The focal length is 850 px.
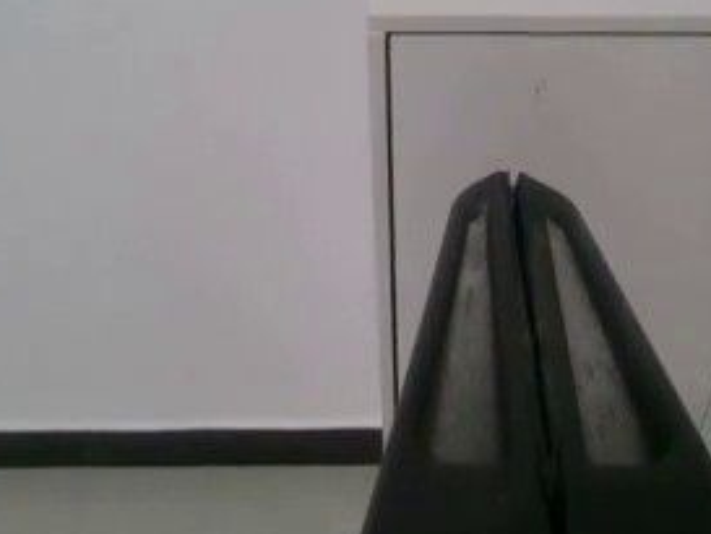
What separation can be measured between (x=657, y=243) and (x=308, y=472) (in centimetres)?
73.6

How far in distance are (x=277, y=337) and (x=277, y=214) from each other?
0.187 metres

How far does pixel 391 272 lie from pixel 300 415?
0.616m

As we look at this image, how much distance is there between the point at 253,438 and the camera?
116.0 centimetres

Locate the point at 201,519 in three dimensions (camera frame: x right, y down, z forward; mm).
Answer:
(-196, 327, 1145)

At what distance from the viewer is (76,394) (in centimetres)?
112.9

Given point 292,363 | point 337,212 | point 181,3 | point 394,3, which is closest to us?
point 394,3

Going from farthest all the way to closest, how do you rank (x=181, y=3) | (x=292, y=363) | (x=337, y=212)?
(x=292, y=363) > (x=337, y=212) > (x=181, y=3)

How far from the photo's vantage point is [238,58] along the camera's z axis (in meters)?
0.802

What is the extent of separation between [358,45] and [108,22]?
0.737 feet

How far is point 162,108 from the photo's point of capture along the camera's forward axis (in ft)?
2.764

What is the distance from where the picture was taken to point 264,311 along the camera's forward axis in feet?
3.346

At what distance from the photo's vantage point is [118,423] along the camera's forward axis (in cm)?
116.1

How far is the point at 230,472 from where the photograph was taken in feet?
3.900

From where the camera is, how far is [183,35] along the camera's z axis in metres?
0.789

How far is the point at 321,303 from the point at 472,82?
561 mm

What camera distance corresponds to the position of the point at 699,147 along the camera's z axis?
0.507 metres

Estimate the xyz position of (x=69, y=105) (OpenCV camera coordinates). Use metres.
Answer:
(-0.272, -0.155, 0.845)

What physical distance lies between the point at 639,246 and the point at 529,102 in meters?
0.143

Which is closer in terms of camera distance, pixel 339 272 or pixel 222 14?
pixel 222 14

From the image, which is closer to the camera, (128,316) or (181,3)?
(181,3)

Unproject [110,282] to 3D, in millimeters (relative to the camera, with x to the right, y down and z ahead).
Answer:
(-273, 17, 995)

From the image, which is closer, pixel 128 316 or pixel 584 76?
pixel 584 76
